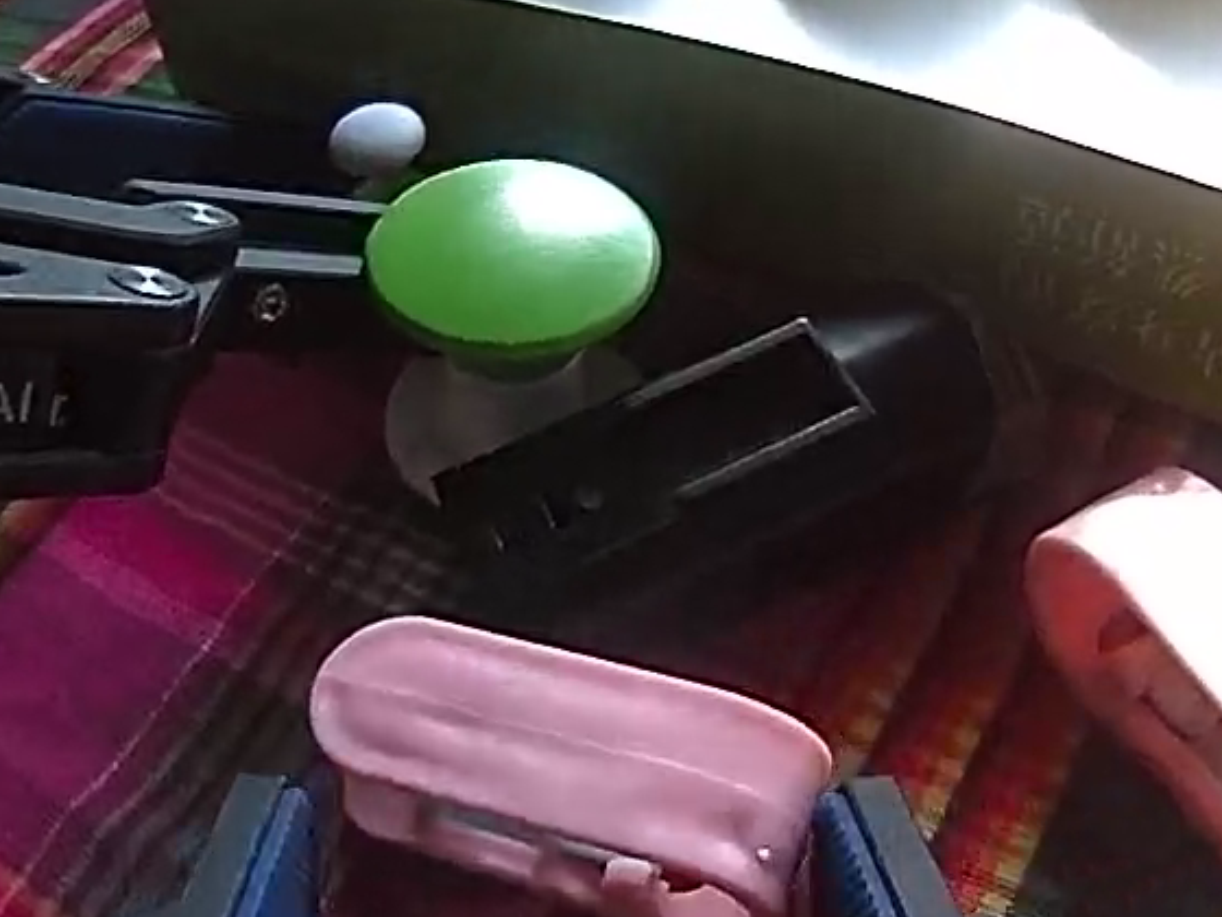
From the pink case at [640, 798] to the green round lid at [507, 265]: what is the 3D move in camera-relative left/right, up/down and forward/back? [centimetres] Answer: 1 to the left, 5 up, 3 forward
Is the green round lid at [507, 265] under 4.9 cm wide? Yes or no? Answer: yes
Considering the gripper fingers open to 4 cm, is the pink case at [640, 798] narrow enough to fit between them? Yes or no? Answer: yes
